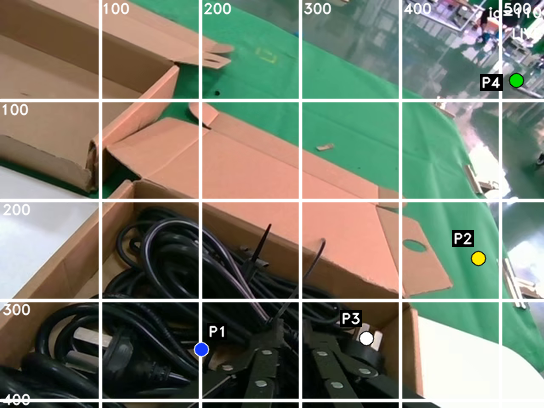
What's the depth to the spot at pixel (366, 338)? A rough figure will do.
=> About 26 cm.
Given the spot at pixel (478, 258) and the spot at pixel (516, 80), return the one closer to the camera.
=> The spot at pixel (478, 258).
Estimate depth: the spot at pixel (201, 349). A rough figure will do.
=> About 23 cm.
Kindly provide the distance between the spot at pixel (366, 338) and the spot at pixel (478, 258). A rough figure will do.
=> About 29 cm.
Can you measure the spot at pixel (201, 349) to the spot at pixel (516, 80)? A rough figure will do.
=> About 663 cm.
